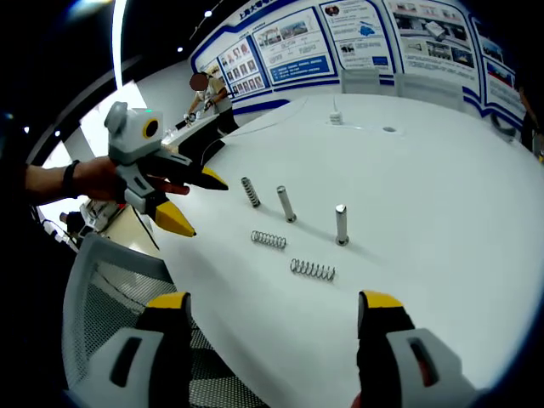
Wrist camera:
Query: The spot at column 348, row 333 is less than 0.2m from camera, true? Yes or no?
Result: yes
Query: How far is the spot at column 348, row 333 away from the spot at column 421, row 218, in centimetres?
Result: 17.8
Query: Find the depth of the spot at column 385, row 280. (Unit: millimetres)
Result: 156
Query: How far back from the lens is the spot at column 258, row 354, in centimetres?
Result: 13.9
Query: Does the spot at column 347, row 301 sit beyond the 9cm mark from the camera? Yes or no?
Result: yes
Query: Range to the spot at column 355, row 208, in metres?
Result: 0.242
